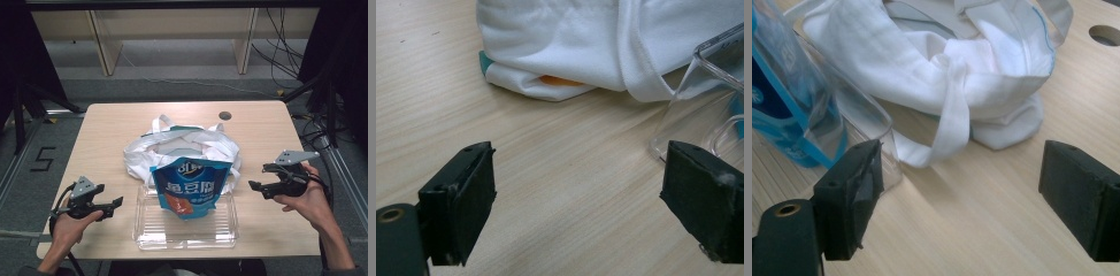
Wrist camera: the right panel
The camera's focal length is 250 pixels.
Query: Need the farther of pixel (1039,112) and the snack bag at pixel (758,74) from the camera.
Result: pixel (1039,112)
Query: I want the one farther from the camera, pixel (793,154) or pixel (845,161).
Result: pixel (793,154)
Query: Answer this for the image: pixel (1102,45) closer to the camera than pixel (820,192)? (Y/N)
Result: N
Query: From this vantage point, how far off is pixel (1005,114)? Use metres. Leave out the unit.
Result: 0.224
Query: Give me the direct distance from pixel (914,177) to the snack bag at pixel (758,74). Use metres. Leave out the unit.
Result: 0.140
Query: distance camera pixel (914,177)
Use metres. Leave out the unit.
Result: 0.227
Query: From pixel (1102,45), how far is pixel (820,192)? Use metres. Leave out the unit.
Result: 0.389
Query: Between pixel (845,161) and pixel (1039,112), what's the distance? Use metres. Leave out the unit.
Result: 0.199
